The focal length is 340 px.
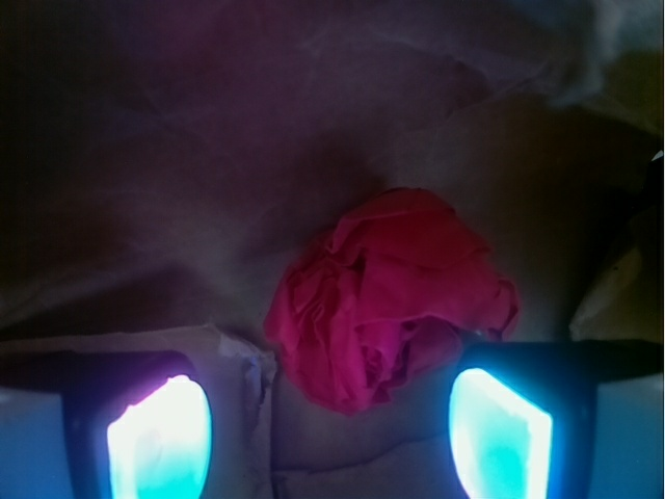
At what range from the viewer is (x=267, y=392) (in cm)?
8.6

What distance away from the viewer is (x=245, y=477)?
0.09 m

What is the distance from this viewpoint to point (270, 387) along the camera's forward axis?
0.282 ft

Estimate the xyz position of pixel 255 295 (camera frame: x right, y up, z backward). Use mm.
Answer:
(-15, -10, -84)

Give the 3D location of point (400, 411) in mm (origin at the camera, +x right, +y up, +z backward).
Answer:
(23, -43, -93)

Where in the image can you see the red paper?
(391,295)

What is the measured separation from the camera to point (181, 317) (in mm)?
83

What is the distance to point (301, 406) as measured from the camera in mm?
88

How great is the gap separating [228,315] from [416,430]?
6.1cm

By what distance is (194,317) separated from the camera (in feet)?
0.27

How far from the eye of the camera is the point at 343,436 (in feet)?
0.30

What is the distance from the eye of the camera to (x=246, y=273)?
8.3 centimetres
